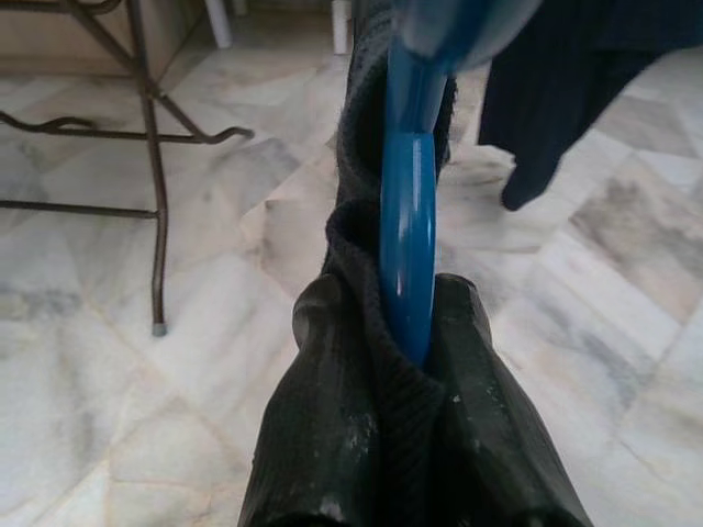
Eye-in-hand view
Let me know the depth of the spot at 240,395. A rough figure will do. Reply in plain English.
The camera is separated from the spot at 240,395 by 78 centimeters.
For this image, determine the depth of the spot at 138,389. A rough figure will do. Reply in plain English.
In camera coordinates, the spot at 138,389 has a depth of 79 centimeters.
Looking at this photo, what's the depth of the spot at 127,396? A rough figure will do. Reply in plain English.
The distance from the camera to the spot at 127,396 is 79 centimeters.
